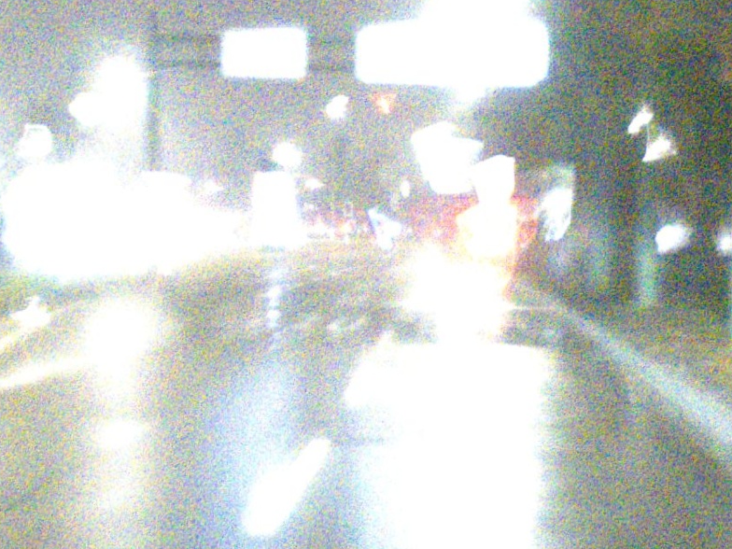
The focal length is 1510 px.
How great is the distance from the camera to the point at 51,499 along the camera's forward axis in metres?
8.61

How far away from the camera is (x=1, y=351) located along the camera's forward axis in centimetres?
1838

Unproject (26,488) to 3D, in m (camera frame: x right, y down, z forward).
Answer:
(-1.94, 1.17, 8.94)

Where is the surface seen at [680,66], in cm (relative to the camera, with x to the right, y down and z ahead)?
(555, -351, 2621)

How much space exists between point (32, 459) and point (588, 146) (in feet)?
111

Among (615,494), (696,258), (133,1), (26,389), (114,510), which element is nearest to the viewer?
(114,510)

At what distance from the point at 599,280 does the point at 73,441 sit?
91.4ft

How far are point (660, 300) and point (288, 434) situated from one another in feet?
58.7

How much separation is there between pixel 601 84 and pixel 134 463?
29350 millimetres

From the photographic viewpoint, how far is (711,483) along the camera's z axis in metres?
9.18

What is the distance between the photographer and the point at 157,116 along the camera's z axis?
42958 millimetres

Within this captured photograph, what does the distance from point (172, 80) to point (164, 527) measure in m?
35.7

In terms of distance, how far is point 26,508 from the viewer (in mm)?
8120

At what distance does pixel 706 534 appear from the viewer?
25.2ft

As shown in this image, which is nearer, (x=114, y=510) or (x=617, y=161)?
(x=114, y=510)

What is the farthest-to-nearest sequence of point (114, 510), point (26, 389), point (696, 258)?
point (696, 258) > point (26, 389) > point (114, 510)

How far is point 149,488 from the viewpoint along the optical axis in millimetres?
8777

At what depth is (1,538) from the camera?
25.3ft

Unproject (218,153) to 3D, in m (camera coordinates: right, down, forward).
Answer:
(-4.14, -3.26, 42.92)

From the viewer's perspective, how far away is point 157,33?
140 feet

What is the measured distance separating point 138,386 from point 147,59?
2911cm

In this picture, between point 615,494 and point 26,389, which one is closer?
point 615,494

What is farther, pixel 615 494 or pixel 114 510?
pixel 615 494
